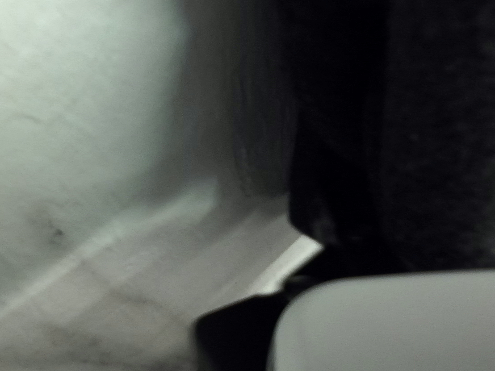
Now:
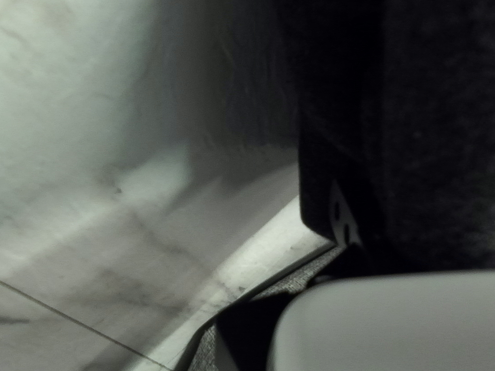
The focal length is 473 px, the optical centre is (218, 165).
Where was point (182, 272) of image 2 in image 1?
[150, 325]
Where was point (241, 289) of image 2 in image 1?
hidden
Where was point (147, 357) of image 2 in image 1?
out of view
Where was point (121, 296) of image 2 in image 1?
[74, 355]
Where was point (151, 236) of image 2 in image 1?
[107, 286]
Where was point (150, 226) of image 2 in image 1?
[105, 274]
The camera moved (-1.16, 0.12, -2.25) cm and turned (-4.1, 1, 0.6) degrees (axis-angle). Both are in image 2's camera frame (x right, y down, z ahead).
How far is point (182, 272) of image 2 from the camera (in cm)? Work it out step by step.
Same point in image 1: (150, 325)
Lens distortion: small
Corrected for the turn = (150, 325) rotated by (4.1, -1, -0.6) degrees = (145, 289)
Shift in x = 145 - 182 = -37 px
Pixels from centre = 145 - 218 = -73 px
Depth = (focal length · move right - pixels from centre · move ahead) / shift = (473 · (-1.16) - (-73) · (-2.25)) / (-37) = (-548.68 - 164.25) / (-37) = -712.93 / (-37) = 19.3 cm
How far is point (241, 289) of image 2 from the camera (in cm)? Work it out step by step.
Same point in image 1: hidden, so can't triangulate
Depth by eye ≈ 24.2 cm
